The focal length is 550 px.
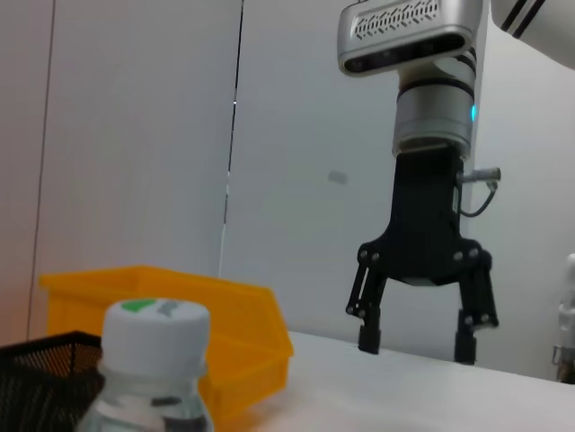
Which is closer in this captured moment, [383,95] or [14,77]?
[14,77]

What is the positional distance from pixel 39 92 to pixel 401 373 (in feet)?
1.804

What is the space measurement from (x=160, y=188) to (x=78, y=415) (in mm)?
512

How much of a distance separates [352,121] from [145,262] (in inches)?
15.37

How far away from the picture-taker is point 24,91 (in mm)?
562

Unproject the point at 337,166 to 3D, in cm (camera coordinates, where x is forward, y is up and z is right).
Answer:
(88.9, 8.4, 9.1)

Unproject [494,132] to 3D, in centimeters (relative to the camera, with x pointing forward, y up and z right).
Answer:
(241.7, 37.5, 93.4)

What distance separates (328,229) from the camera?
893 mm

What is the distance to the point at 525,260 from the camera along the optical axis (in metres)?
2.377

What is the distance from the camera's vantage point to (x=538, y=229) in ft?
7.746

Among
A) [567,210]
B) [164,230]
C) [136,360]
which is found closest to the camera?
[136,360]

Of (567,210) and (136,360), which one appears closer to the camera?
(136,360)

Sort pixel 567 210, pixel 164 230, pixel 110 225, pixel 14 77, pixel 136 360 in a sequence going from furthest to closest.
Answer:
pixel 567 210 > pixel 164 230 > pixel 110 225 > pixel 14 77 > pixel 136 360

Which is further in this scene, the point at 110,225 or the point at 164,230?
the point at 164,230

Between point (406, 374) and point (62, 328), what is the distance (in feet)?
1.414

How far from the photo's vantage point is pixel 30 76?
566mm

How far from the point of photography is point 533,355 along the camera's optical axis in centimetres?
236.8

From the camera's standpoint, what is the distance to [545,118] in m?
2.356

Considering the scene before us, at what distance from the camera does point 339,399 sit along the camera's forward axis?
0.613m

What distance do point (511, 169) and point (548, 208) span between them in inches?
8.73

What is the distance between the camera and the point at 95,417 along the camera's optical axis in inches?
6.79

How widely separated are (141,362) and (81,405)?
0.533ft

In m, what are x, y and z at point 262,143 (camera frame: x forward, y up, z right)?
(0.934, 0.128, -0.032)
